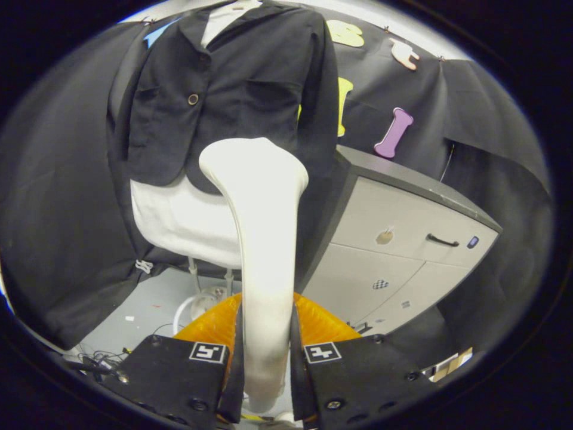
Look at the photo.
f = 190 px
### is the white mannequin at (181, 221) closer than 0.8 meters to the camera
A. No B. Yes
B. Yes

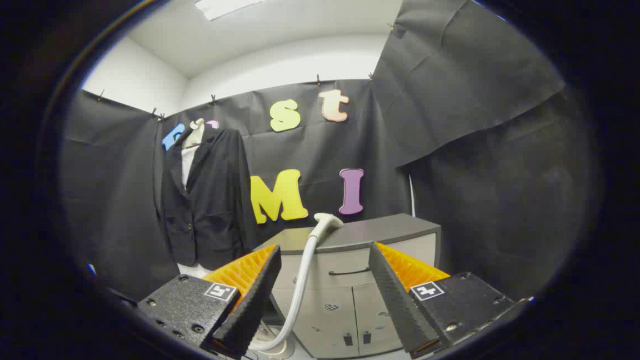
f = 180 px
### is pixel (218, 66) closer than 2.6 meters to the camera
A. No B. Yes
B. Yes

